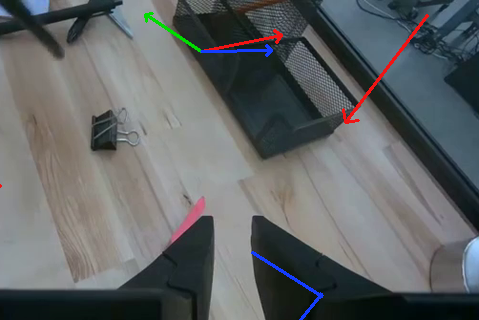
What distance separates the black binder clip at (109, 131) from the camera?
0.260 meters
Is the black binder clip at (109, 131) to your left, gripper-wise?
yes
